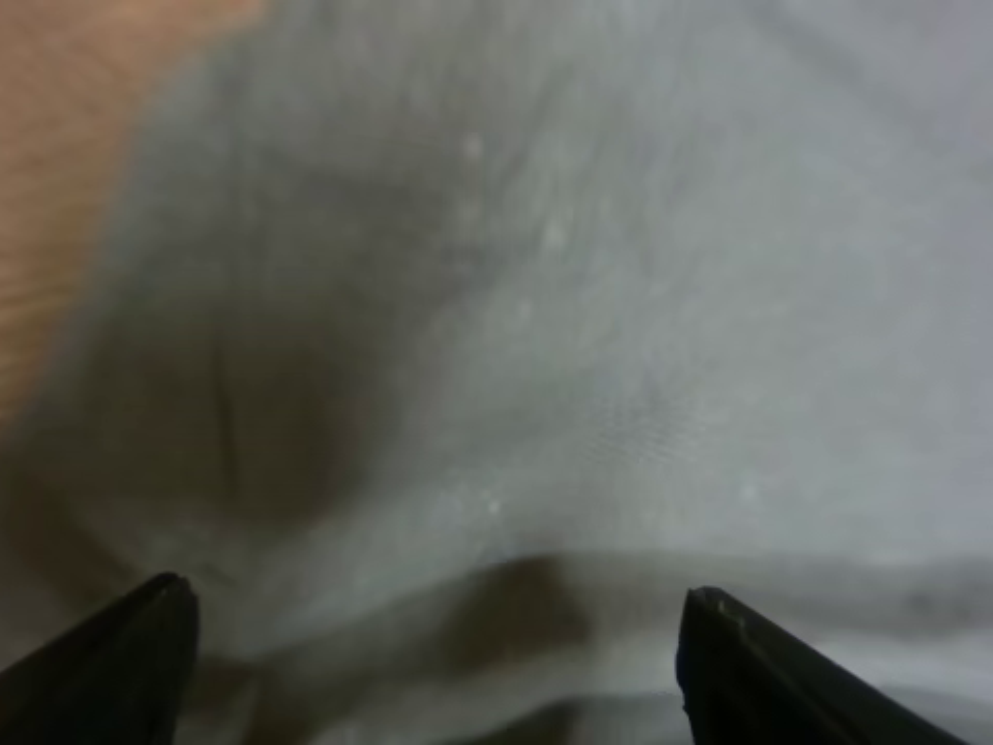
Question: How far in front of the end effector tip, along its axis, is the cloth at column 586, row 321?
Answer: 5.8 centimeters

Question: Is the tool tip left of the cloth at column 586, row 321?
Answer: yes

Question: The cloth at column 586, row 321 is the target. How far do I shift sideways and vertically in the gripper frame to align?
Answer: right by 3.0 centimeters and up by 2.1 centimeters

